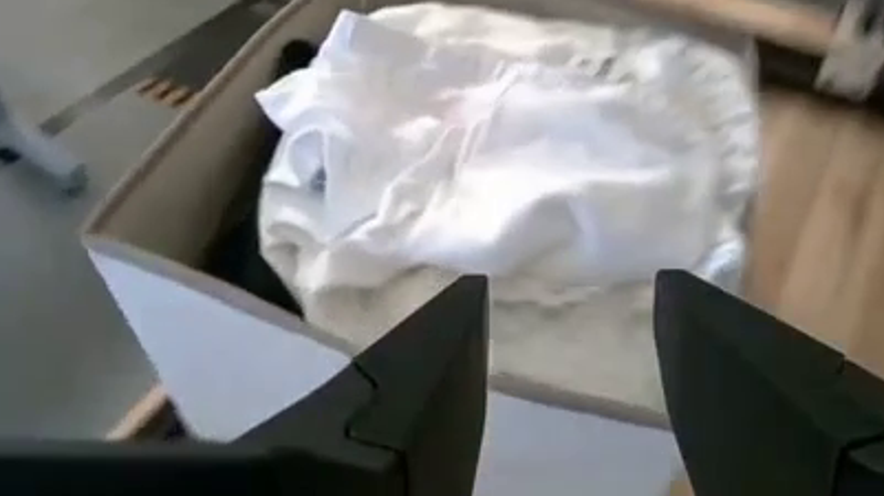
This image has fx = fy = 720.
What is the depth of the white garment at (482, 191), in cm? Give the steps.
Physical size ≈ 23.5 cm
Edges: (275, 159), (739, 232)
Apparent size = √((739 − 275)² + (232 − 159)²) = 470 px
Depth = focal length × physical size ÷ apparent size = 720 × 23.5 ÷ 470 = 36.0 cm
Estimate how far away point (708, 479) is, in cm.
8.5
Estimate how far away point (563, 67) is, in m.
0.408
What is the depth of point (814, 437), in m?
0.060
